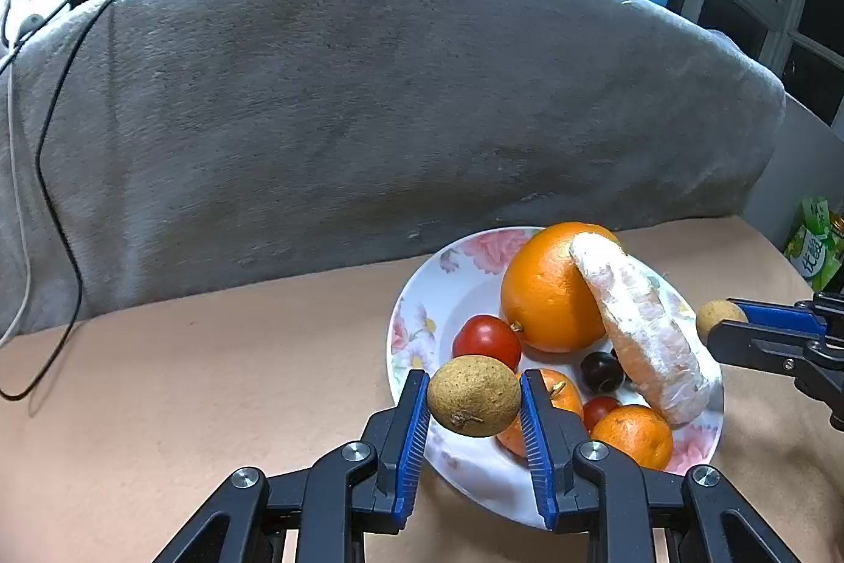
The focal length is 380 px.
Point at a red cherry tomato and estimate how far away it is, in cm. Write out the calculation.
Pixel: (487, 341)
Edge pixels: (458, 332), (521, 349)
Size in pixels = √((521 − 458)² + (349 − 332)²) = 65 px
True size ≈ 3.1 cm
Distance = focal length × true size / size in pixels = 380 × 3.1 / 65 = 18.1 cm
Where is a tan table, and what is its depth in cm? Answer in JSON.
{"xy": [208, 366], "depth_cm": 16.1}
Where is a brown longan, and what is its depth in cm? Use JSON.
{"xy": [473, 396], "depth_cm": 10.5}
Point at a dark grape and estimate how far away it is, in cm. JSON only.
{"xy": [602, 371], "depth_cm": 17.7}
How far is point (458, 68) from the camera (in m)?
0.162
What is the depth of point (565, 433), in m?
0.088
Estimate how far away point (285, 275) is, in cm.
21.4
